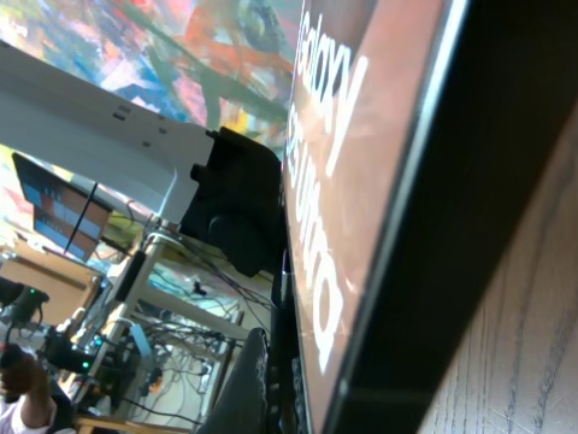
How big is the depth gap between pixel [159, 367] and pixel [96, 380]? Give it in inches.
84
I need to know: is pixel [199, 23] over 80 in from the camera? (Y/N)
N
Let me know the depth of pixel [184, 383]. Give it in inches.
111
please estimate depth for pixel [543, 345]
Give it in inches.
8
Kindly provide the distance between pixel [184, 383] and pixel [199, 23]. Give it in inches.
104
